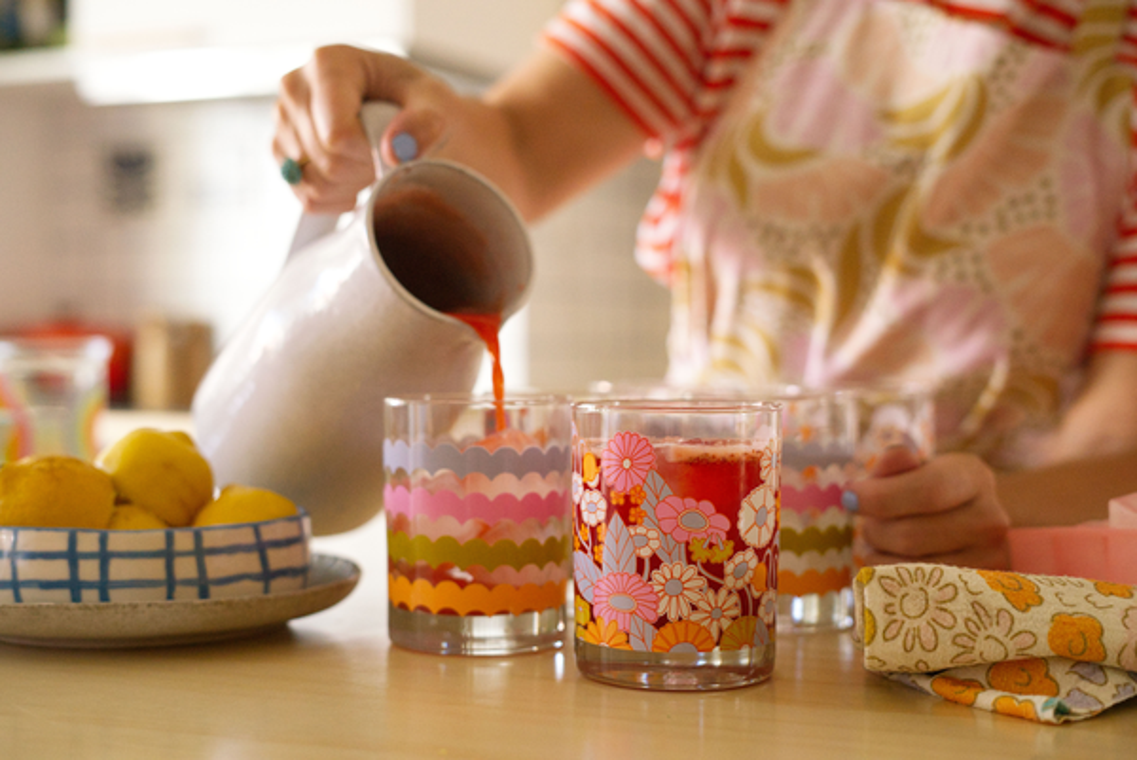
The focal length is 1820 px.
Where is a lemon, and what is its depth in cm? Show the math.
Location: (160, 474)
Opposite edges: (110, 448), (209, 499)
Size in the image = √((209 − 110)² + (499 − 448)²) = 111 px
Physical size ≈ 4.8 cm
Depth = focal length × physical size ÷ size in the image = 1820 × 4.8 ÷ 111 = 78.7 cm
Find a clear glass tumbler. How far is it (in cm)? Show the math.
Location: (675, 541)
Opposite edges: (675, 400), (675, 688)
Size in the image = 688 − 400 = 288 px
Physical size ≈ 10.9 cm
Depth = focal length × physical size ÷ size in the image = 1820 × 10.9 ÷ 288 = 68.9 cm
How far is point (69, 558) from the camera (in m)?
0.73
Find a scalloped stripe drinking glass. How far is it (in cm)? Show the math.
Location: (478, 522)
Opposite edges: (476, 397), (478, 652)
Size in the image = √((478 − 476)² + (652 − 397)²) = 255 px
Physical size ≈ 10.4 cm
Depth = focal length × physical size ÷ size in the image = 1820 × 10.4 ÷ 255 = 74.2 cm
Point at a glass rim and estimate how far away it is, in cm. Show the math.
Location: (677, 404)
Opposite edges: (573, 404), (781, 406)
Size in the image = √((781 − 573)² + (406 − 404)²) = 208 px
Physical size ≈ 7.9 cm
Depth = focal length × physical size ÷ size in the image = 1820 × 7.9 ÷ 208 = 69.1 cm
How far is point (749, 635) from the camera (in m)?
0.69
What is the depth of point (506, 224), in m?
0.83
